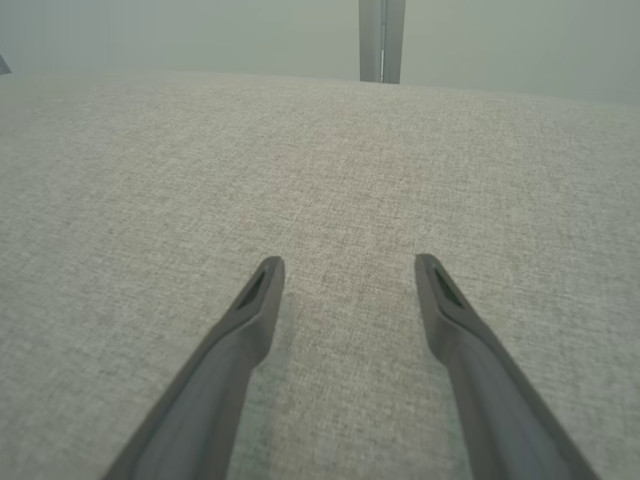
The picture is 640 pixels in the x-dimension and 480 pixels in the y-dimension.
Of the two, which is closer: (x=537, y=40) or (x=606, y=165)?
(x=606, y=165)

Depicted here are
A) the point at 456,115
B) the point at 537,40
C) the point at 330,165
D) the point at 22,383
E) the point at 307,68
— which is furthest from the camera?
the point at 307,68

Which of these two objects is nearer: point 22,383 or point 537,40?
point 22,383

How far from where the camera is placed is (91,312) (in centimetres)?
12.0

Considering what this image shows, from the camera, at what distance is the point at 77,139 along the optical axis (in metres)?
0.221

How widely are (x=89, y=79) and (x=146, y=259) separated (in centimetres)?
30.5

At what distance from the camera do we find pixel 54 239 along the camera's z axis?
0.149 metres

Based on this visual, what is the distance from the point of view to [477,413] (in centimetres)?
6.3

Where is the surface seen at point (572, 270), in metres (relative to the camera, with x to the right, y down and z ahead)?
(0.092, 0.011, 0.114)

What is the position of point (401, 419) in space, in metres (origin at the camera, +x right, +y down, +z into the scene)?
(0.022, 0.048, 0.087)

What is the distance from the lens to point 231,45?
631 millimetres

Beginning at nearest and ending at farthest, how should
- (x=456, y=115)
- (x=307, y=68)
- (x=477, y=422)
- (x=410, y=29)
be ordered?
(x=477, y=422) < (x=456, y=115) < (x=410, y=29) < (x=307, y=68)

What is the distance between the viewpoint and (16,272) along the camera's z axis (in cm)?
13.7

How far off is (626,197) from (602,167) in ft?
0.081

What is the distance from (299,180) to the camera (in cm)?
16.4

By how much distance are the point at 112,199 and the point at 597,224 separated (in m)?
0.222

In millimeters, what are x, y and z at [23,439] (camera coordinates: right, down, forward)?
(-84, 57, 93)

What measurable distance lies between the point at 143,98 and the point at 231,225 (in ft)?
0.650

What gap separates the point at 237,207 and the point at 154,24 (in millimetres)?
713

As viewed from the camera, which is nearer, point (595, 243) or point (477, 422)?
point (477, 422)

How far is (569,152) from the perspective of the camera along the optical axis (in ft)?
0.556

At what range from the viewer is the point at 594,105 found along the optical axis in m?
0.218

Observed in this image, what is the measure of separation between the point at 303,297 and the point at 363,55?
57.2cm
